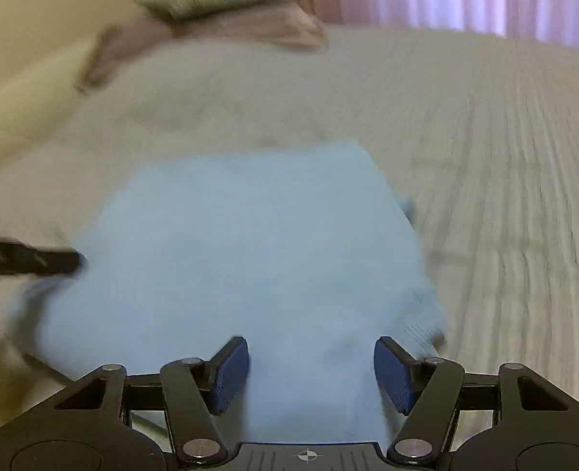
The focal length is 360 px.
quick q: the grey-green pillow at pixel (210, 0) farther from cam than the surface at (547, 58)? Yes.
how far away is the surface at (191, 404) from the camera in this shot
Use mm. Around 71 mm.
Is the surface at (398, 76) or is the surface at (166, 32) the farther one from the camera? The surface at (166, 32).
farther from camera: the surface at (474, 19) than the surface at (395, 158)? Yes.
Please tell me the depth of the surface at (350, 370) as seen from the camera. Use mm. Around 137 mm.
